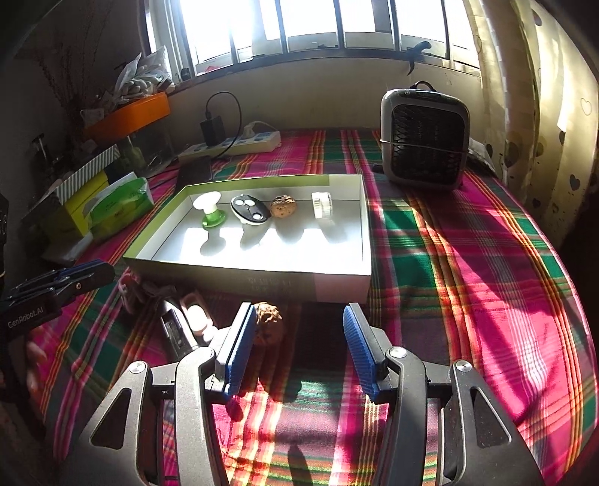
Someone told to hand over the left one of the grey heater and the walnut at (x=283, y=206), as seen in this photo, gives the grey heater. Was that wrong?

yes

Is the strip of image to the left of the grey heater narrower than the strip to its right?

no

